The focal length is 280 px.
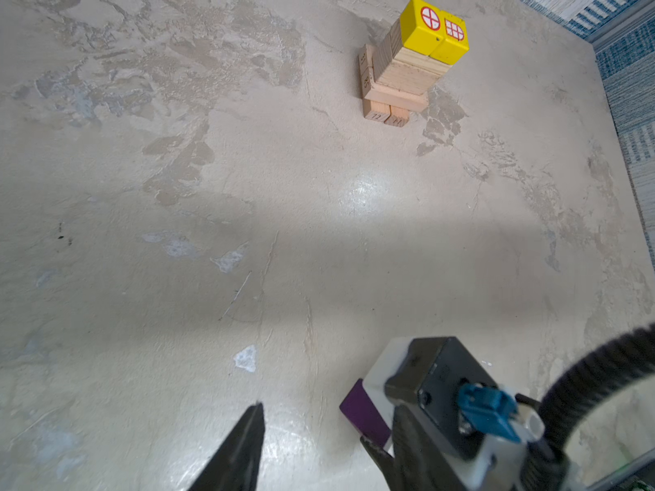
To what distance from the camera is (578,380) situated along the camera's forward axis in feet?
0.265

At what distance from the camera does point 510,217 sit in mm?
365

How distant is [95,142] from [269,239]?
0.137 m

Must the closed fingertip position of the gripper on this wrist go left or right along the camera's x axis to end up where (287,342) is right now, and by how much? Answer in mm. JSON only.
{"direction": "left", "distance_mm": 32}

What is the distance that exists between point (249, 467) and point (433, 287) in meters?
0.249

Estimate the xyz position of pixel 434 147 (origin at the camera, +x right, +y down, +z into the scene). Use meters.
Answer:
(0.130, -0.112, 0.331)

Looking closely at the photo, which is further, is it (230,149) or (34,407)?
(230,149)

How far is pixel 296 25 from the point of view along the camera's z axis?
28.0cm

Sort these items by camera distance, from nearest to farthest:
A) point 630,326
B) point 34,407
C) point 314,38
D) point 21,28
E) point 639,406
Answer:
point 34,407
point 21,28
point 314,38
point 639,406
point 630,326

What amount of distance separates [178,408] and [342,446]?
5.01 inches

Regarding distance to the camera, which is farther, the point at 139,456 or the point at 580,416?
the point at 139,456

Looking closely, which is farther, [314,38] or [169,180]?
[314,38]

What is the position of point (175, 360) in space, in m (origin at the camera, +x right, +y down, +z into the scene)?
(-0.104, 0.073, 0.191)

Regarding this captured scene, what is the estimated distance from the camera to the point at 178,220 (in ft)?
0.677

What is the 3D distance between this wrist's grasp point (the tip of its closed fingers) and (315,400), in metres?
0.144

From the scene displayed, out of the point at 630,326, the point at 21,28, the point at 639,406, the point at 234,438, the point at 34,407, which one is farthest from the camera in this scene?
the point at 630,326

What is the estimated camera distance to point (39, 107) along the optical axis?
0.185m

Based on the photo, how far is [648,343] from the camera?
70 millimetres

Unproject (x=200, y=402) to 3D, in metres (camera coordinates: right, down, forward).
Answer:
(-0.087, 0.101, 0.193)

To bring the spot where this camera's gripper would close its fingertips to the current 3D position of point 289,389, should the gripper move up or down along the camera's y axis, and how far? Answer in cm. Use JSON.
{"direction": "down", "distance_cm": 5.6}

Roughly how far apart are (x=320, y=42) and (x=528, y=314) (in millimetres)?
387

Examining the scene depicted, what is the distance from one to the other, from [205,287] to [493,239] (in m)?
0.329

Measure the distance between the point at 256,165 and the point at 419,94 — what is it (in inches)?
7.41

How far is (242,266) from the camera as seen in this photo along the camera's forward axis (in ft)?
0.718

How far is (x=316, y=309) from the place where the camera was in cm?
23.7

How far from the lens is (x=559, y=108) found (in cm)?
47.8

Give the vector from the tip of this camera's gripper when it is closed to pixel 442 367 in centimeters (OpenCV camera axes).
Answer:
(4.4, -0.5, 1.0)
